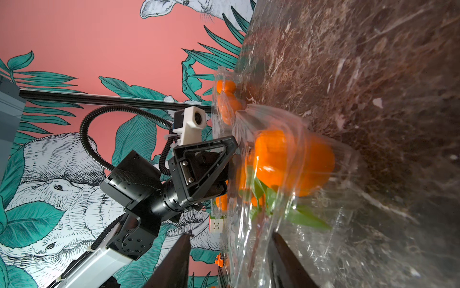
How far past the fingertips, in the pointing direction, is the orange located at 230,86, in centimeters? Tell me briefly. 43.8 cm in the pointing direction.
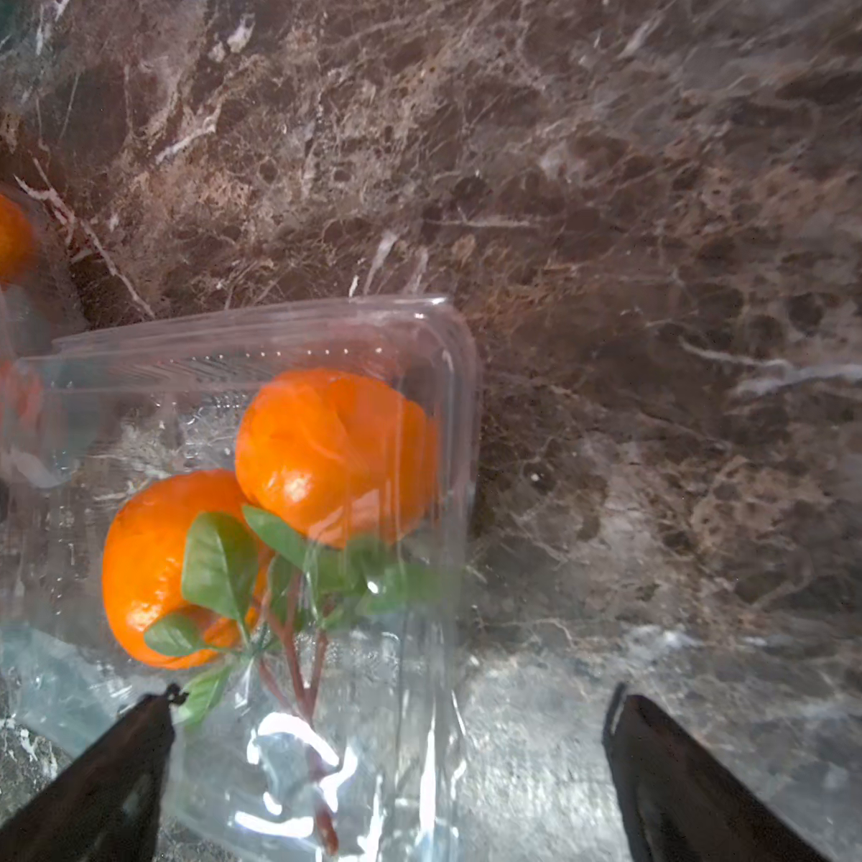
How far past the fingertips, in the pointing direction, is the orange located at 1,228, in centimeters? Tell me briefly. 19.1 cm in the pointing direction.
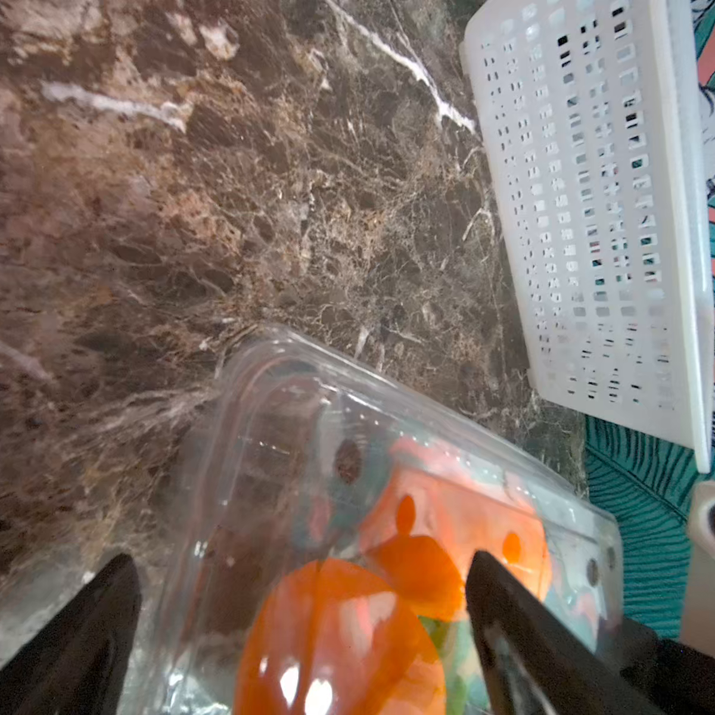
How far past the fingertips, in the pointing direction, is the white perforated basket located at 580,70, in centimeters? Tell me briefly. 20.0 cm in the pointing direction.
